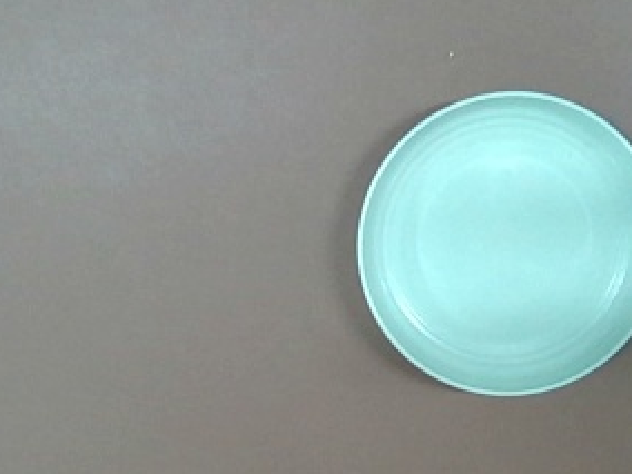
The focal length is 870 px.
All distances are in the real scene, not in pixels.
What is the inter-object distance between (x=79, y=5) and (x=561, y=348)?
36.3 centimetres

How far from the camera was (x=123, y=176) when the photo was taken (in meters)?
0.547

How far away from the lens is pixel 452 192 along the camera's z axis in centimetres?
53.1

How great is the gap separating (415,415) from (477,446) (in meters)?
0.045

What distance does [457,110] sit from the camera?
1.690 ft

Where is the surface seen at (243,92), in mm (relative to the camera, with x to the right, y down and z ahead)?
(-44, -88, 537)

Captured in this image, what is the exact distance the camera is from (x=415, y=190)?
0.530m

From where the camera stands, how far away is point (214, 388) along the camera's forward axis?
557 mm

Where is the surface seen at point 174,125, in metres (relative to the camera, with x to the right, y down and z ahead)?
(-0.087, -0.068, 0.541)

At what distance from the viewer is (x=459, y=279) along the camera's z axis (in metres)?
0.535

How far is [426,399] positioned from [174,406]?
16.3 cm

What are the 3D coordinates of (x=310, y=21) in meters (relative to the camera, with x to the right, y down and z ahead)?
(-0.003, -0.130, 0.529)

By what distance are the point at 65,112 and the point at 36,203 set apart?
0.198 feet

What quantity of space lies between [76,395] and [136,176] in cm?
14.8

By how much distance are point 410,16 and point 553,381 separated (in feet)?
0.779

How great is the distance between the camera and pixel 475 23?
523 mm

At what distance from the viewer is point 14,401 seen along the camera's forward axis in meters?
0.565

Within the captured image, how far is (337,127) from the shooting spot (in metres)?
0.537
